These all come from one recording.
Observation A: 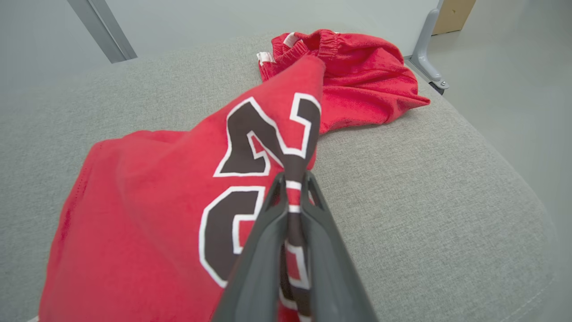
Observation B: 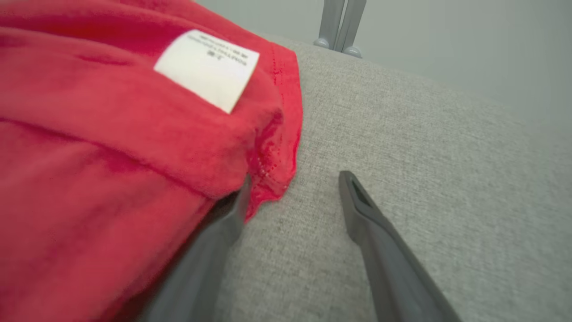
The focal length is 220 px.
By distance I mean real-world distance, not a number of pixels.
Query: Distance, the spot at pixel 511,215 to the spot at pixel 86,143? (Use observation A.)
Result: It comes to 41.8 cm.
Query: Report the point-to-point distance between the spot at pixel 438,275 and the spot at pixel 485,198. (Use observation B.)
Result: Roughly 6.0 cm.
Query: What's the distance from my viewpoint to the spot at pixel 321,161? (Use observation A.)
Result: Estimated at 21.5 cm.
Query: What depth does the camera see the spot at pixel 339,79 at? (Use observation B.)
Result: About 17.5 cm.
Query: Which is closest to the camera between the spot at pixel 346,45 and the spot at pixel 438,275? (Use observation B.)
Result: The spot at pixel 438,275 is closer to the camera.
